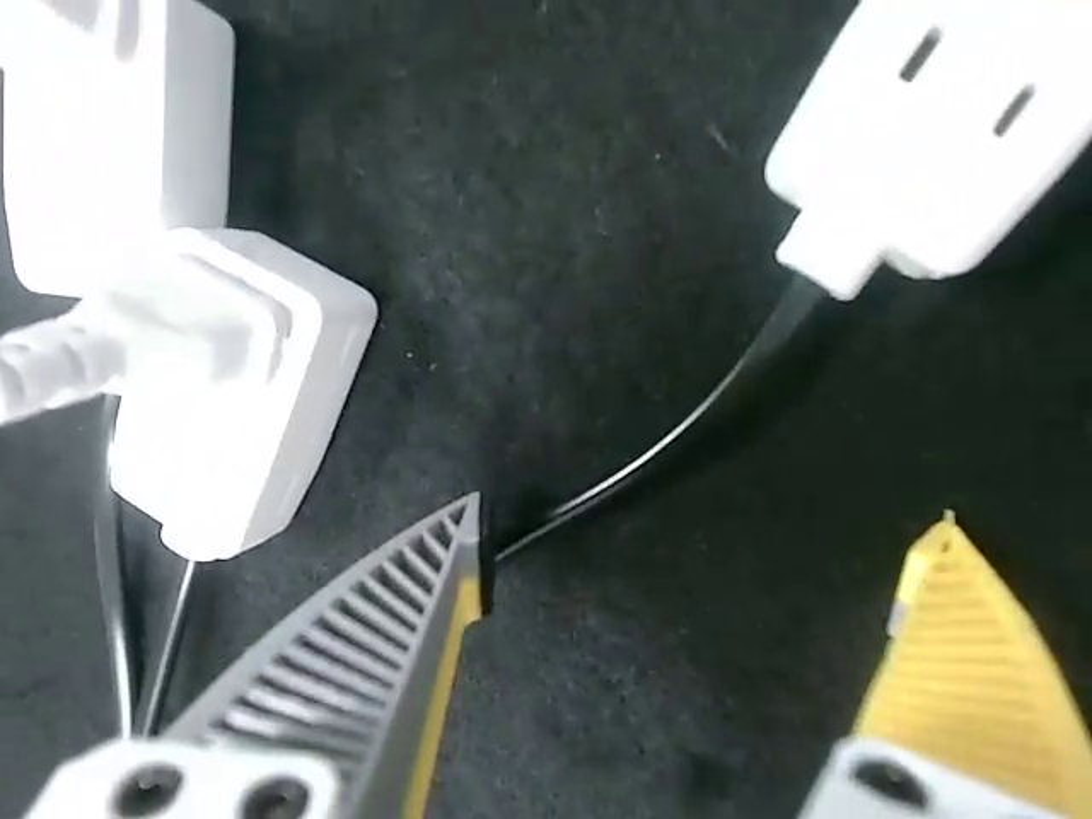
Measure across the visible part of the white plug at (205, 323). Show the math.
Real size ≈ 4.6 cm
Edges: (114, 486), (255, 234)
Size in the image = sqrt((255 - 114)^2 + (486 - 234)^2) = 289 px
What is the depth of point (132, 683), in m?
0.153
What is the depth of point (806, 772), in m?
0.122
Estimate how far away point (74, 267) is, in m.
0.120
